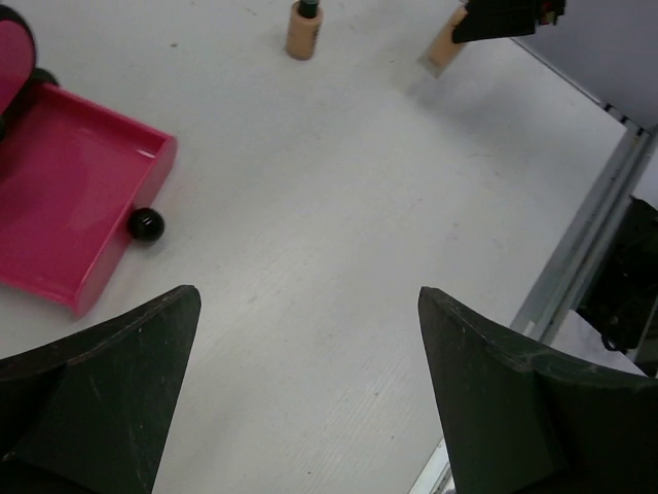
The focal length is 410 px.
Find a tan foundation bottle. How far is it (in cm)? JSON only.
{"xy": [298, 48], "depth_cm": 47.3}
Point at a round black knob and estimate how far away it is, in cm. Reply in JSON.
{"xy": [145, 221], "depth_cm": 33.9}
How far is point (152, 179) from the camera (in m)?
0.359
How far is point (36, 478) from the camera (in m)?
0.071
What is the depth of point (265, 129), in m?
0.441
